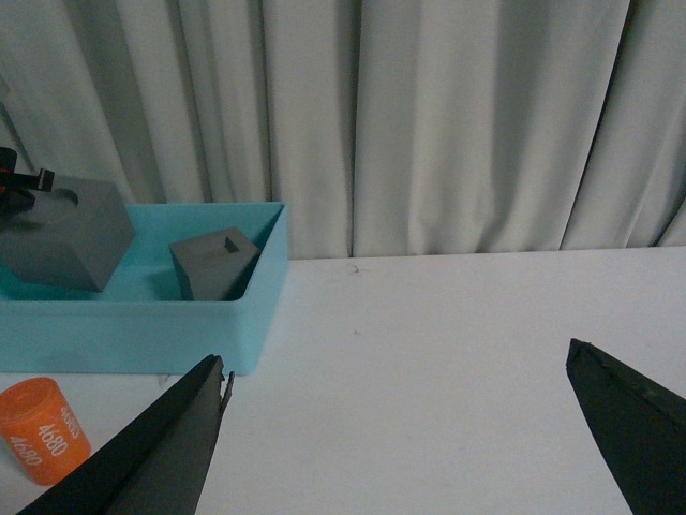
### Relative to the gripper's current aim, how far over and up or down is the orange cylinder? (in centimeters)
left 24.3 cm and down 20.8 cm

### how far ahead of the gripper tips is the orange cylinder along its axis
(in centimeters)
around 14.2 cm

